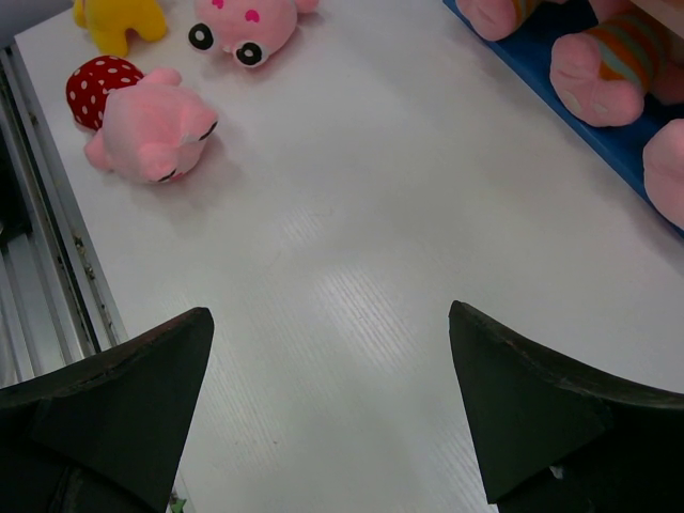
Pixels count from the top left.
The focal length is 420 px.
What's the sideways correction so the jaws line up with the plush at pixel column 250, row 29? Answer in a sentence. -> Seen from the wrist camera, the plush at pixel column 250, row 29 is offset from the fingertips by 9.7 cm to the left.
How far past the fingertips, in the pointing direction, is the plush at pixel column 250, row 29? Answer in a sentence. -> Only counting the approach direction, the plush at pixel column 250, row 29 is forward of the fingertip plane by 41.3 cm.
